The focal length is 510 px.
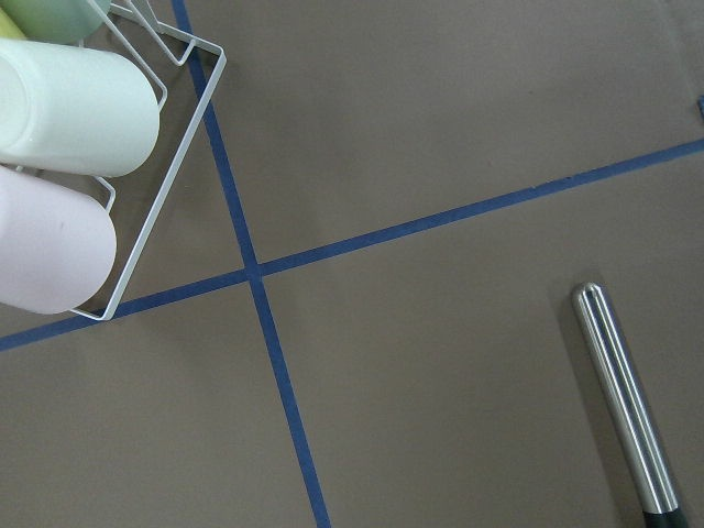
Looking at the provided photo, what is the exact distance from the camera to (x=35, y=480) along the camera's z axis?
1.205 feet

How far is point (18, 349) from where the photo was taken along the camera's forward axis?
37.7 centimetres

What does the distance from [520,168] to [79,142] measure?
31.8 cm

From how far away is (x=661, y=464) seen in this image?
0.378 m

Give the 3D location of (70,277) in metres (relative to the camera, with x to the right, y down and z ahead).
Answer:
(-0.152, 0.006, 0.276)

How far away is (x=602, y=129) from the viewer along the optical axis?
0.425 metres

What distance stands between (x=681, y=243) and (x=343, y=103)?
11.76 inches

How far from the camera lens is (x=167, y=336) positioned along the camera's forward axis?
38.5 cm

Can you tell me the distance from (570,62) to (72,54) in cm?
37.4

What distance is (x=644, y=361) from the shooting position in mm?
406

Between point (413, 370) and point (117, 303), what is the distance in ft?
0.749

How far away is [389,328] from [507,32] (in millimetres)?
267

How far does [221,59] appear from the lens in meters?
0.410

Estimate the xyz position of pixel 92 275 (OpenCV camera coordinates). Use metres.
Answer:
(-0.147, 0.005, 0.290)

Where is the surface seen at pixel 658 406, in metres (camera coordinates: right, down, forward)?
(0.241, 0.110, 0.402)

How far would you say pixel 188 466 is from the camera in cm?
37.5

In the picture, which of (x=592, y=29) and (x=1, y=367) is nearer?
(x=1, y=367)

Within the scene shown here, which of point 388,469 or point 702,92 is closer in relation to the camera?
point 388,469

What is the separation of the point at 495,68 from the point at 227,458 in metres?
0.375

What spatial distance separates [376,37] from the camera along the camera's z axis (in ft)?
1.384

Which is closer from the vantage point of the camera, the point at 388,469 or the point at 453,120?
the point at 388,469
